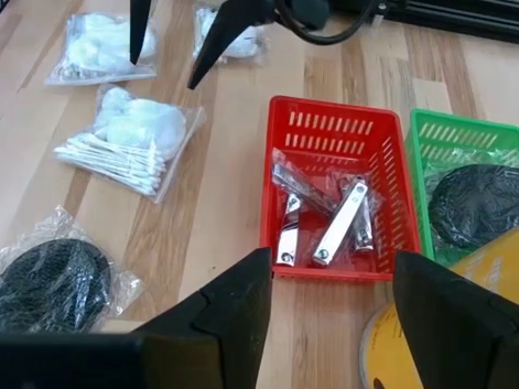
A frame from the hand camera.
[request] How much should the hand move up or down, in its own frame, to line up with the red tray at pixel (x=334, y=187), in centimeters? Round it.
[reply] 5 centimeters down.
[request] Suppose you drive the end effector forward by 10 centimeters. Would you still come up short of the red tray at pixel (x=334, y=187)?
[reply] Yes.
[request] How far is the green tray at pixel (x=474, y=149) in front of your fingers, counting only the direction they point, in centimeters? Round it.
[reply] 24 centimeters.
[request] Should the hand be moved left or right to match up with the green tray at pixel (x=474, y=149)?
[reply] Right.
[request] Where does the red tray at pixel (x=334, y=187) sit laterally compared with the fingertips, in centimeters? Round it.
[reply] 2 centimeters right.
